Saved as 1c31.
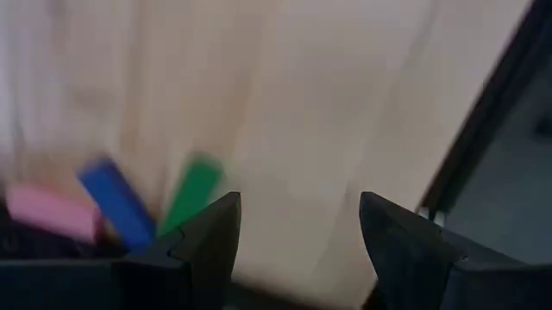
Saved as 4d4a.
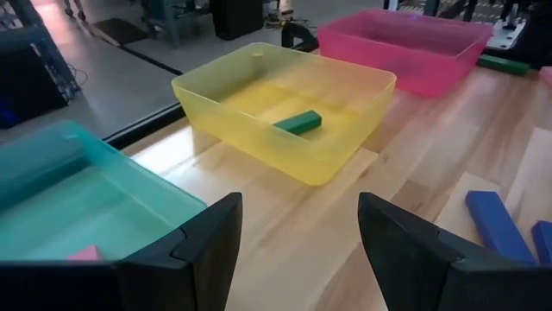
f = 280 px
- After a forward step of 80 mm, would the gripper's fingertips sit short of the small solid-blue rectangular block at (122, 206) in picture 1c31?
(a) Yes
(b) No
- (a)
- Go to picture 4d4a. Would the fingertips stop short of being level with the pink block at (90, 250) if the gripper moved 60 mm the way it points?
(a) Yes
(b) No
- (a)
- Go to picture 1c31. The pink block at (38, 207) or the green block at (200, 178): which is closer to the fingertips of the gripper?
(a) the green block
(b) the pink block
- (a)
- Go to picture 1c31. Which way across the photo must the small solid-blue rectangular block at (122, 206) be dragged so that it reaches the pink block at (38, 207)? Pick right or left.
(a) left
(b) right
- (a)
